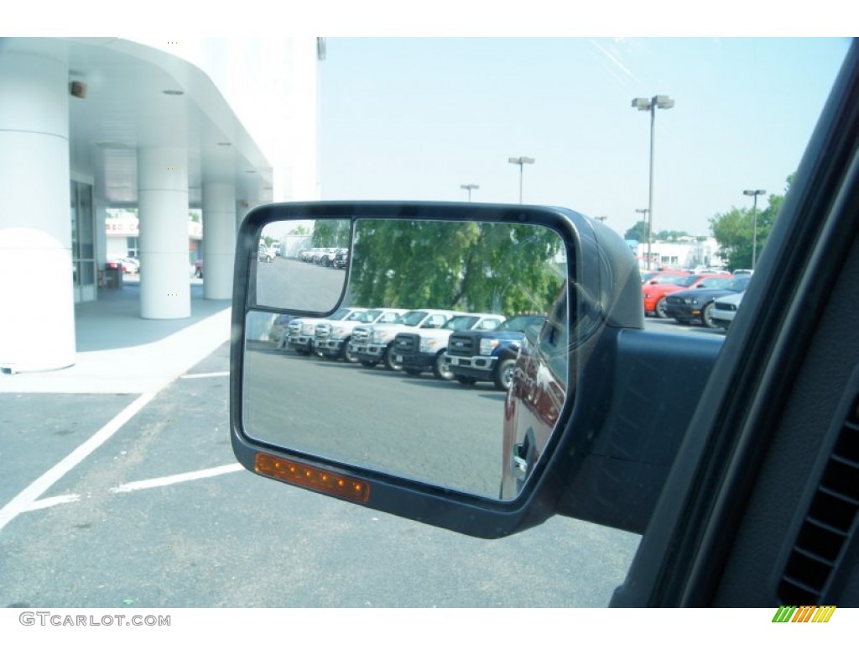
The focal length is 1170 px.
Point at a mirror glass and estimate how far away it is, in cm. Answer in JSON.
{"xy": [418, 353], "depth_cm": 82.1}
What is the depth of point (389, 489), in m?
0.809
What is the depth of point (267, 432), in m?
0.923
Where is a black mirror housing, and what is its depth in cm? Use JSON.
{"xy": [564, 332], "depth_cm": 75.2}
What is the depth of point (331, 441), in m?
0.890
